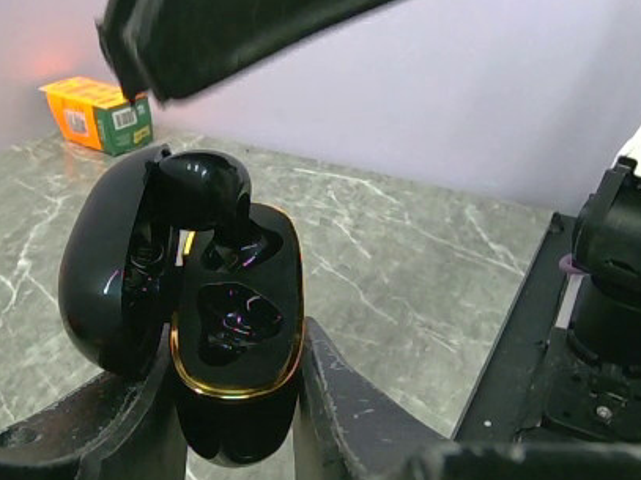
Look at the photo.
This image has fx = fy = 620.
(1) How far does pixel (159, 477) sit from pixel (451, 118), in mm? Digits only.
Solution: 709
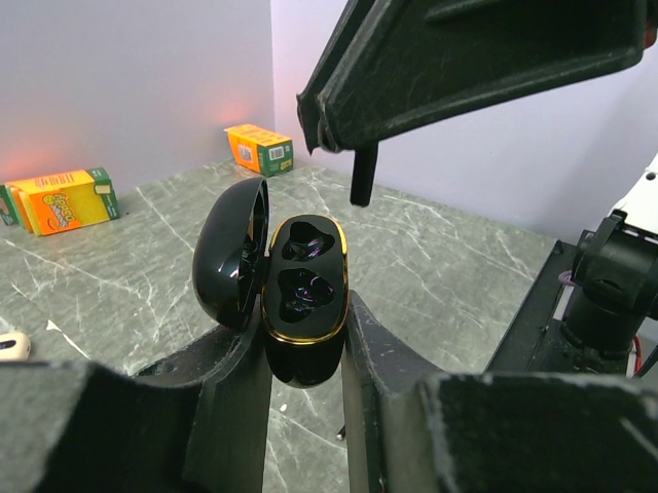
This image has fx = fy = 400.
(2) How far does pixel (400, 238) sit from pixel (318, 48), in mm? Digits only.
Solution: 467
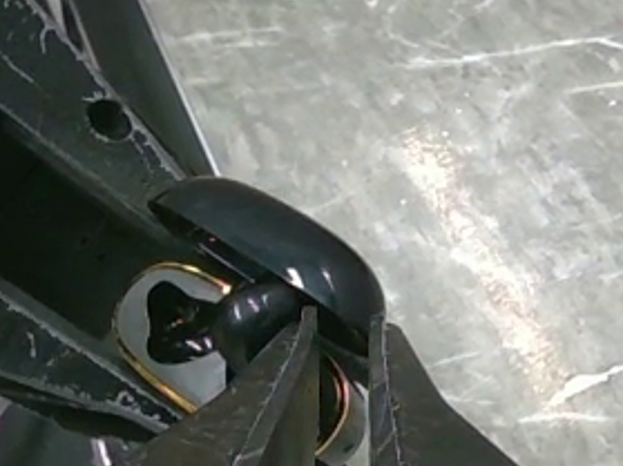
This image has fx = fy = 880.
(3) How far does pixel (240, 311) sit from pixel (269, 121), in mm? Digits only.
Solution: 344
